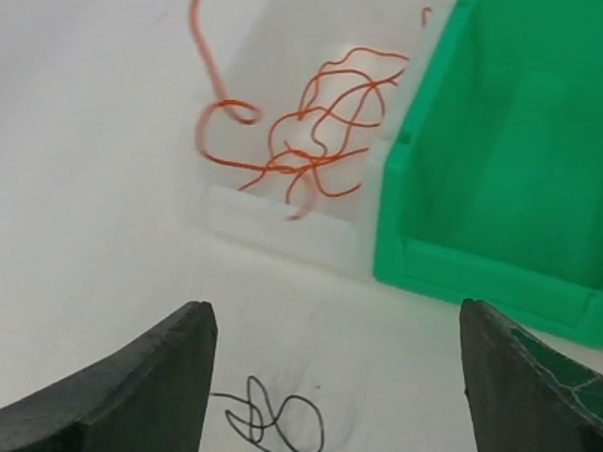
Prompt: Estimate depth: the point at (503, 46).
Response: Its depth is about 38.4 cm.

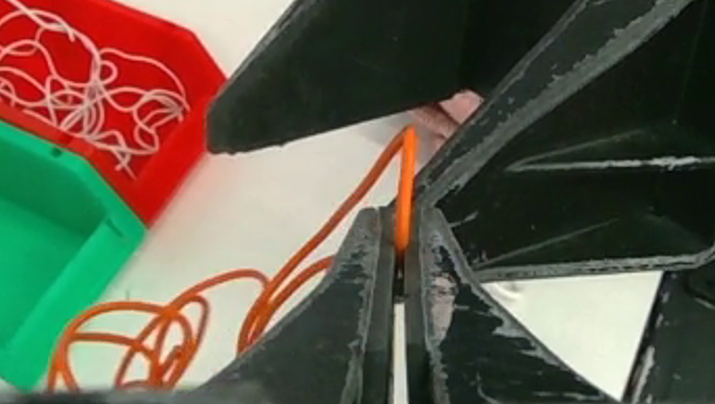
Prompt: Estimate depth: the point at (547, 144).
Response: Its depth is about 16.9 cm.

